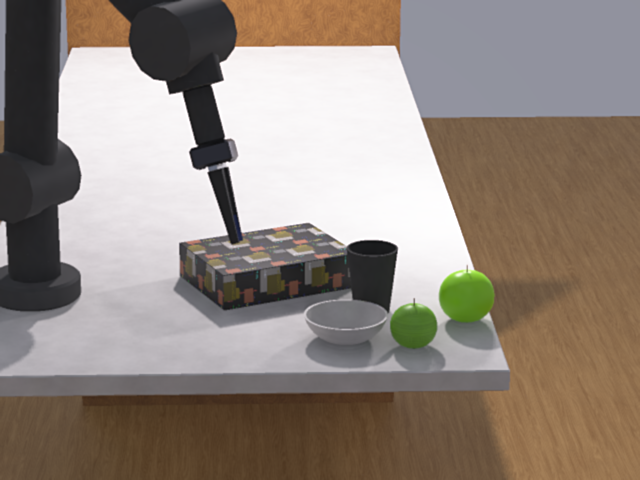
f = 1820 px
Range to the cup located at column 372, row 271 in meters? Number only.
2.56
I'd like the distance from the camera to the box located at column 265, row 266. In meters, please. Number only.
2.63
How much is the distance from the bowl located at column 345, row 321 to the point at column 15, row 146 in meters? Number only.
0.52
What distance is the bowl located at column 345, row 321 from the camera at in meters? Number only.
2.54
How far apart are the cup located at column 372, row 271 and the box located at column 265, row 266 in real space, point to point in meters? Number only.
0.17
